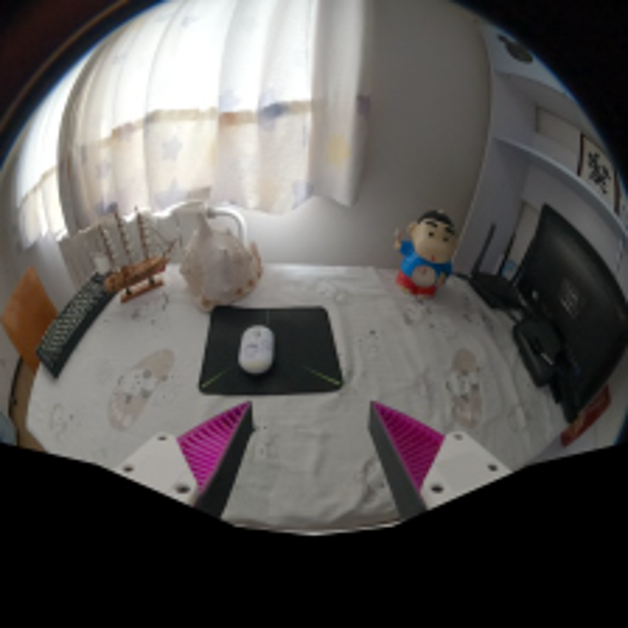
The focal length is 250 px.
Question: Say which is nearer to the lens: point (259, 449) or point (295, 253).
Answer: Point (259, 449).

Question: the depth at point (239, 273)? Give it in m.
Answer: 0.518 m.

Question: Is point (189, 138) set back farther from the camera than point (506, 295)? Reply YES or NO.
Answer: NO.

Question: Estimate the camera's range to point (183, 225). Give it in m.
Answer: 0.693 m.

